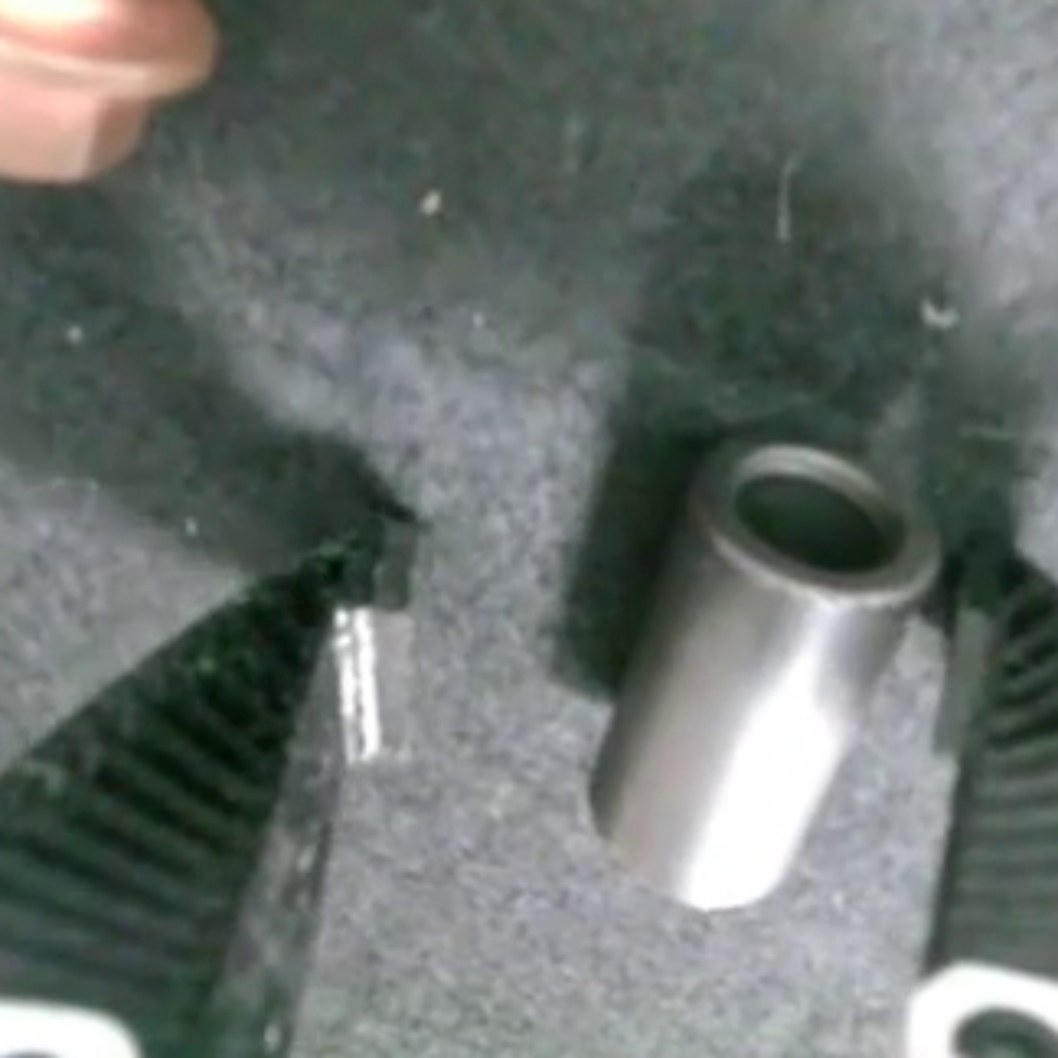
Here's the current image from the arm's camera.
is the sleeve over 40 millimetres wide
No

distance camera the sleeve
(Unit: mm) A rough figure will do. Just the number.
122

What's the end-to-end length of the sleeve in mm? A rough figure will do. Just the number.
44

